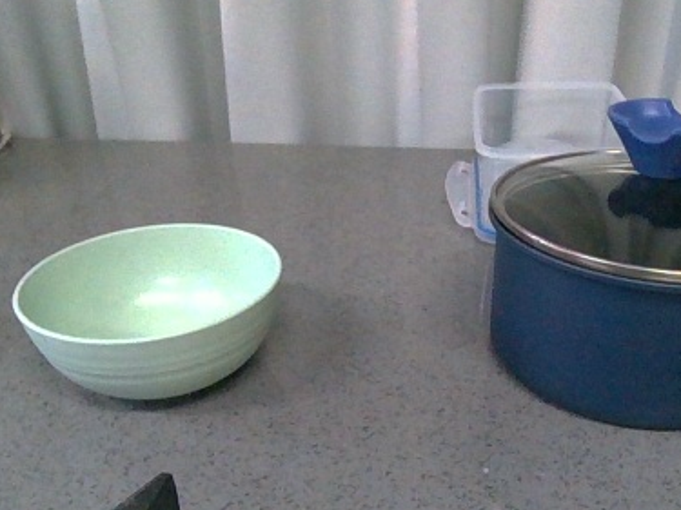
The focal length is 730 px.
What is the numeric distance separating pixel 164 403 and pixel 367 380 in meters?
0.108

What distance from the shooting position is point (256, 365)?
411 mm

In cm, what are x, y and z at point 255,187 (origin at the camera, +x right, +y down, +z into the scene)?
(-7.7, -6.0, 68.4)

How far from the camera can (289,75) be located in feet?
2.560

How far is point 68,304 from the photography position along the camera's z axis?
41.4 centimetres

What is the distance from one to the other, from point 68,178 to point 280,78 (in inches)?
9.21

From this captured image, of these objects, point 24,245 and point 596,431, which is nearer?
point 596,431

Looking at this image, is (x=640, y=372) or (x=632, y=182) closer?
(x=640, y=372)

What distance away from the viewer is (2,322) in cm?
47.3

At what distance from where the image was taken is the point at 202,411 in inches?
14.81

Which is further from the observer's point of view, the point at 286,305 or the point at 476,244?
the point at 476,244

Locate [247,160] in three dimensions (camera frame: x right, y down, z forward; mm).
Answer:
(-93, -94, 762)

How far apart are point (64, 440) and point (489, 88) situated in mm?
520

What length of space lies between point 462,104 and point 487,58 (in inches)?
2.00

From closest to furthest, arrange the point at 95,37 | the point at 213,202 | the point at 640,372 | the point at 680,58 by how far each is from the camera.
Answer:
the point at 640,372
the point at 213,202
the point at 680,58
the point at 95,37

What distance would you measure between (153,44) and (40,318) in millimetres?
481

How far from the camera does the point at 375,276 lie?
0.509 metres

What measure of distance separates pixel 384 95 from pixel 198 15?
0.211 m

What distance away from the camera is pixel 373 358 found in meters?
0.413

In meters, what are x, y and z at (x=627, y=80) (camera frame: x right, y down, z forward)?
(0.291, -0.176, 0.729)

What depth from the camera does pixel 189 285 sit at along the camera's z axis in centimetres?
45.5

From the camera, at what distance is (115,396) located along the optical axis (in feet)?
1.202

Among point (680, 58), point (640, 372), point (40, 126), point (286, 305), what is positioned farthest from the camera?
point (40, 126)
